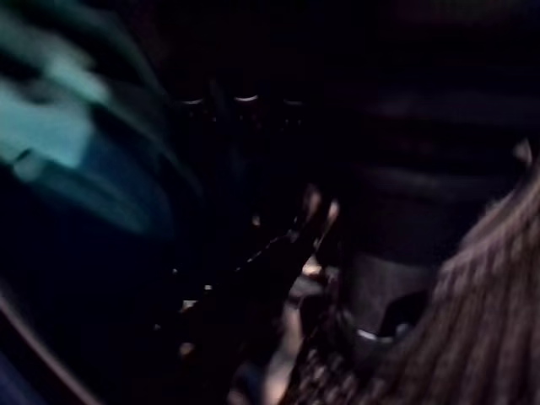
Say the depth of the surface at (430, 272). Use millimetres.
73 millimetres.
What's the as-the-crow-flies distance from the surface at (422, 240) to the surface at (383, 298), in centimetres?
2.1 centimetres.
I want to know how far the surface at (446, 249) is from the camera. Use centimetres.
7.2 centimetres.
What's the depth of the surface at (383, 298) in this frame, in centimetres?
7.6 centimetres.
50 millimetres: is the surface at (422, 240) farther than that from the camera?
Yes.
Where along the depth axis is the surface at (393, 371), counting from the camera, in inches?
2.7 inches.
